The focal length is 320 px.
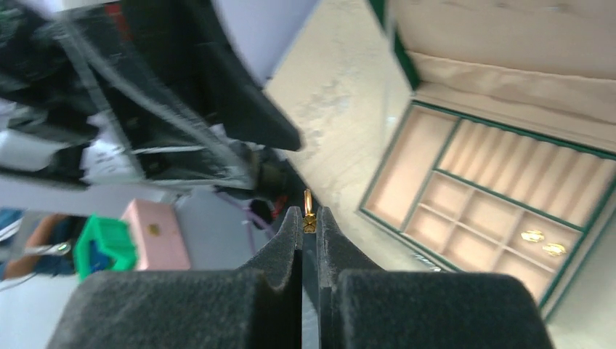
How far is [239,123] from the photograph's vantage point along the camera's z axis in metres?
0.222

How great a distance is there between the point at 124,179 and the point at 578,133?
0.586m

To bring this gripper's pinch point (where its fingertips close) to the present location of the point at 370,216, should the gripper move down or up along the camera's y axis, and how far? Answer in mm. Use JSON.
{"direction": "down", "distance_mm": 32}

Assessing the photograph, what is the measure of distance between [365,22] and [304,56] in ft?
0.496

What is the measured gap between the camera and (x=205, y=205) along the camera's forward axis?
2.611 feet

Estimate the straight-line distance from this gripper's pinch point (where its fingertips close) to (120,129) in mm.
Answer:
122

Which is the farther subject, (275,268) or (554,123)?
(554,123)

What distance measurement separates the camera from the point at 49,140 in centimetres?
28.5

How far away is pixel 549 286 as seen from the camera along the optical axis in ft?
0.890

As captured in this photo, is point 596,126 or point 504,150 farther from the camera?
point 504,150

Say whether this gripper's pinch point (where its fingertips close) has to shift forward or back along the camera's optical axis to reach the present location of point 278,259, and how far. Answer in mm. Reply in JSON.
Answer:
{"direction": "back", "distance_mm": 66}

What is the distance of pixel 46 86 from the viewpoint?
221 mm

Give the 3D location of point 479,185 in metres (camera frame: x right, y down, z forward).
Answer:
(0.172, 0.006, 0.326)

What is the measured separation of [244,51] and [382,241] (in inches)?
20.73

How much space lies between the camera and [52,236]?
128.7 cm

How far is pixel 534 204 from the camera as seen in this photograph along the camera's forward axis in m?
0.293

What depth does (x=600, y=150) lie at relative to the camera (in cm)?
26.5

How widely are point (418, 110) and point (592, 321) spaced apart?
0.904 ft

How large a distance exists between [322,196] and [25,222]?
1.091m

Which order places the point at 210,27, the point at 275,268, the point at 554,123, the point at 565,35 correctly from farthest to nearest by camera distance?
the point at 554,123, the point at 565,35, the point at 210,27, the point at 275,268

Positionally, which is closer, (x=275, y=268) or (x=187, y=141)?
(x=275, y=268)

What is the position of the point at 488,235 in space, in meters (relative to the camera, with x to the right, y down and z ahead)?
(0.181, 0.057, 0.324)

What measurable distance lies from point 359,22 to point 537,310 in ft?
2.027

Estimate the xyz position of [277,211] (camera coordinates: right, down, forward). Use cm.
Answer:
(-6.8, 5.9, 59.9)

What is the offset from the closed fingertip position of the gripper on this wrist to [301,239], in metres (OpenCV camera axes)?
(-0.003, 0.004, -0.046)

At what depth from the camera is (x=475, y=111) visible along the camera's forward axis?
34.1cm

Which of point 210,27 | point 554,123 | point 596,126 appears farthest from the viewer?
point 554,123
